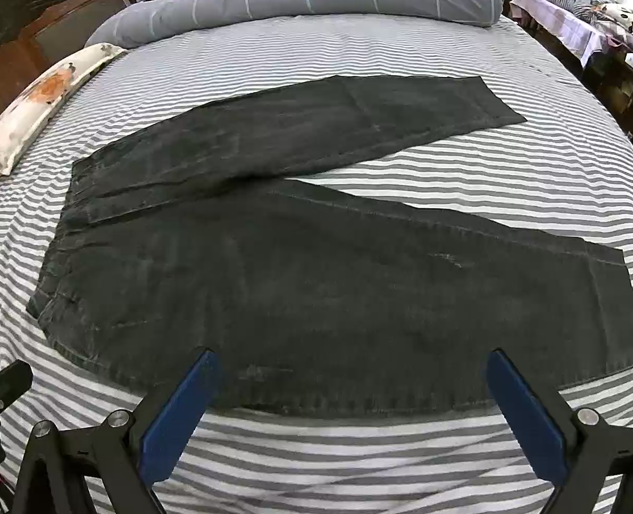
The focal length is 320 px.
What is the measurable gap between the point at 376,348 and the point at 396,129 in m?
0.304

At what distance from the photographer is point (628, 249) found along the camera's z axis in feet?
0.912

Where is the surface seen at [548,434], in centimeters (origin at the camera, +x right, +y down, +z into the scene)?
(5.8, 4.7, 5.7)

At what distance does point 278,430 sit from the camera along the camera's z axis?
0.807 feet

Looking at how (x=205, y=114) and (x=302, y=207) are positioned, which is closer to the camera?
(x=302, y=207)

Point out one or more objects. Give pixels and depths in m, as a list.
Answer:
- pants [329,277]: 0.303 m

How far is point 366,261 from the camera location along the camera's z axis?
1.010 ft

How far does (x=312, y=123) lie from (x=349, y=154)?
0.289ft

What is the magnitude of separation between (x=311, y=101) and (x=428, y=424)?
46.6 cm

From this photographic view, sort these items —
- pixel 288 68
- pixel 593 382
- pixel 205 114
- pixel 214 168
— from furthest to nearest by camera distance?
pixel 288 68 > pixel 205 114 > pixel 214 168 > pixel 593 382

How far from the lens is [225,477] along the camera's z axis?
0.733ft

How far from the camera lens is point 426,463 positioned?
21.7cm

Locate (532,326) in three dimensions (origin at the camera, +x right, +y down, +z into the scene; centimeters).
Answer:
(20.7, 6.8, 25.5)

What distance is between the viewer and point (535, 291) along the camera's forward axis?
27.1 cm

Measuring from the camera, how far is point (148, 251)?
0.337m

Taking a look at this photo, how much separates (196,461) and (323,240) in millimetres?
249

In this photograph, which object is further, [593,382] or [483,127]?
[483,127]

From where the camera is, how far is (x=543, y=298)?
0.267 metres
